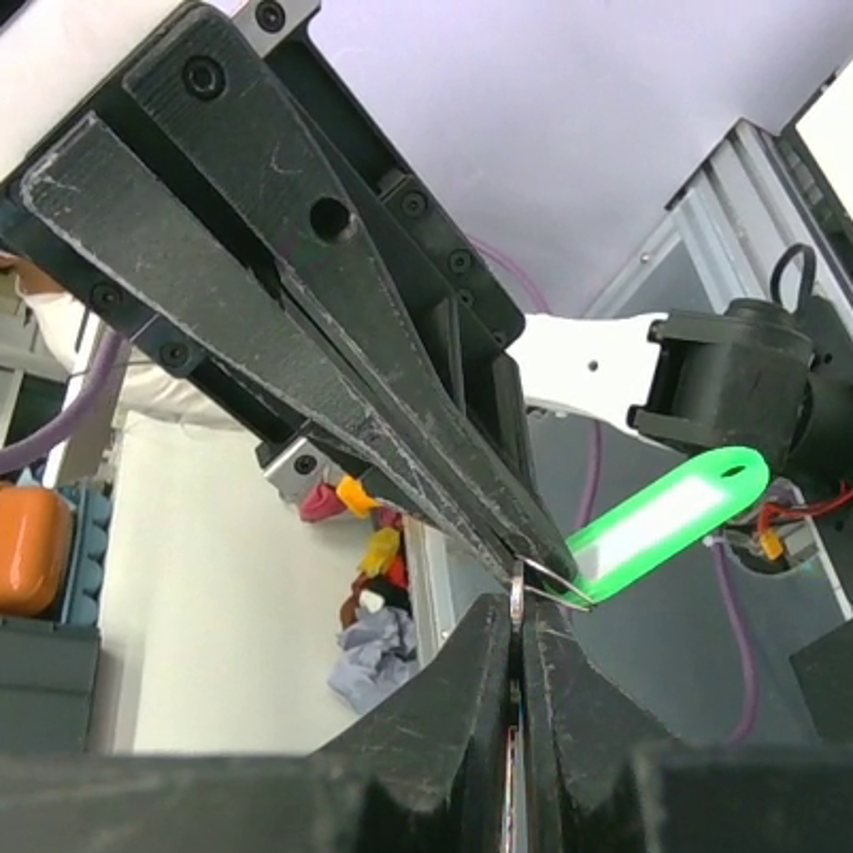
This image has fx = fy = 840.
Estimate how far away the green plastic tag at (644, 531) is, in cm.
15.9
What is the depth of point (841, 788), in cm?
3.3
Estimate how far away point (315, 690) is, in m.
2.464
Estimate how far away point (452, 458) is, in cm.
15.6
